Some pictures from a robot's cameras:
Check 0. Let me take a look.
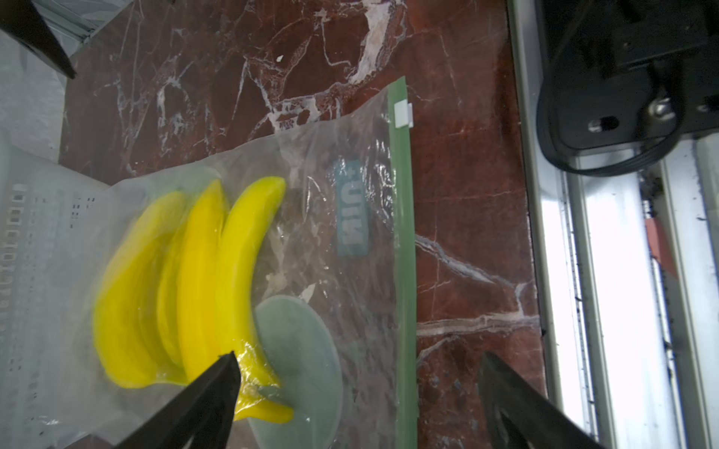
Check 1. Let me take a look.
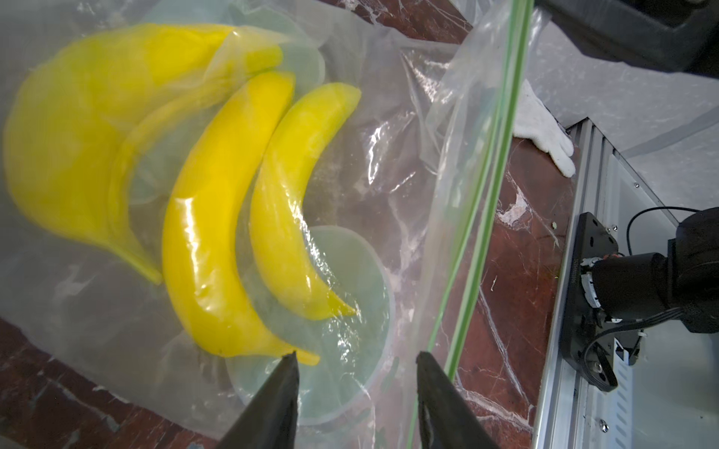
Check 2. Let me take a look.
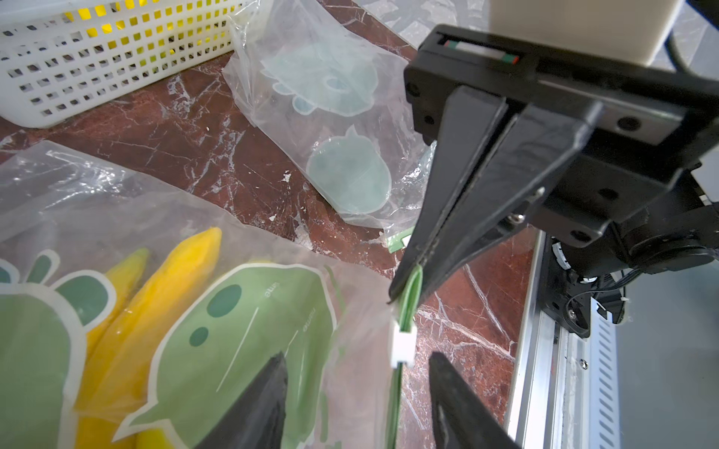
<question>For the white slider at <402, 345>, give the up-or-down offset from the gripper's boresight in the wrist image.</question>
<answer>0.5 in up</answer>
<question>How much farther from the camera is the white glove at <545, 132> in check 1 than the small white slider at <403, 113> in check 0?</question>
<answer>7.9 in</answer>
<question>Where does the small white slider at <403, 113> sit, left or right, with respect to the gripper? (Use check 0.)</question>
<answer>Right</answer>
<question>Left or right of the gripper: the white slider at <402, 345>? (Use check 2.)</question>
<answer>Right</answer>
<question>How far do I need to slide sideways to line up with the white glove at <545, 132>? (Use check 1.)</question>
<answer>10.4 in to the right</answer>
